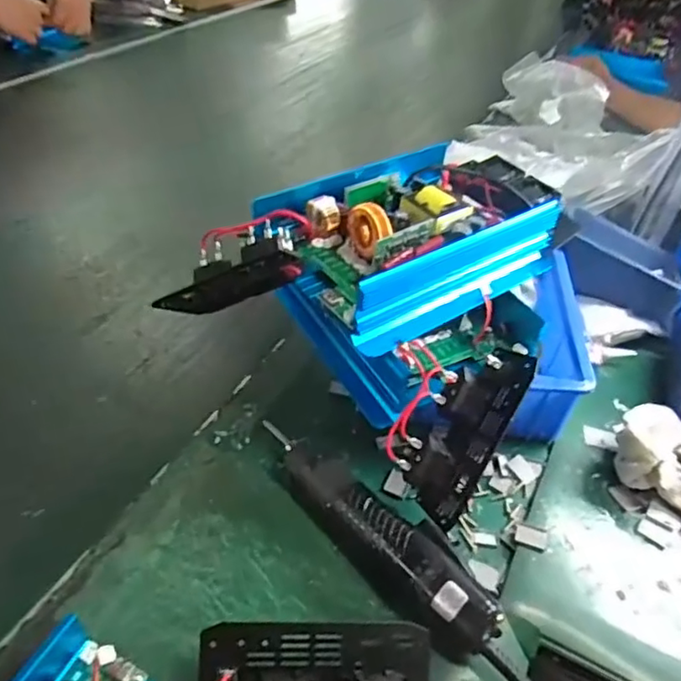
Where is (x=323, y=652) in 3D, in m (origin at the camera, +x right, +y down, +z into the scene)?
(-0.011, 0.197, 0.371)

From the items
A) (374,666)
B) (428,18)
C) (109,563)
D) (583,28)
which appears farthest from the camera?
(428,18)

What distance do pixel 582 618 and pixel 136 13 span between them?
149.6cm

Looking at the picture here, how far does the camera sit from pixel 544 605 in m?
0.437

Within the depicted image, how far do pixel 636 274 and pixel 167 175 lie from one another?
1.316 meters

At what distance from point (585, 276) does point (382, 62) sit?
7.191 feet

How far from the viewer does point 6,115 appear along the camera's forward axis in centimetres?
121.3

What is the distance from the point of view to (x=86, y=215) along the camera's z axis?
142.5cm

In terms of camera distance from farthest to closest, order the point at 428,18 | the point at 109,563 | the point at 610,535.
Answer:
the point at 428,18 → the point at 610,535 → the point at 109,563

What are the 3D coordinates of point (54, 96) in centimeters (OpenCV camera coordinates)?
(-60.6, -51.6, 126.7)

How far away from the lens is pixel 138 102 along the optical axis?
4.645 feet

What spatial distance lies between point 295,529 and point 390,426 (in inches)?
4.31

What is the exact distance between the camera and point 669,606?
430 mm

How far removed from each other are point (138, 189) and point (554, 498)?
133.6cm

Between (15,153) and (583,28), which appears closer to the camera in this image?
(15,153)

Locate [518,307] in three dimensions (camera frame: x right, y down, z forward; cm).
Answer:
(15.0, -2.7, 50.0)

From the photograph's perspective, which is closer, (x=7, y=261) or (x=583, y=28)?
(x=7, y=261)

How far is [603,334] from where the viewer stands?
25.30 inches

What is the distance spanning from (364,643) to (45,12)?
1293 millimetres

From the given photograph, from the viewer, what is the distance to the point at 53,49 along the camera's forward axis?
120.9cm

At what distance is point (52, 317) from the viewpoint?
145.4cm

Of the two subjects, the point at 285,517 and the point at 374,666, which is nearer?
the point at 374,666

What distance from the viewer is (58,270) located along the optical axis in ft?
4.684
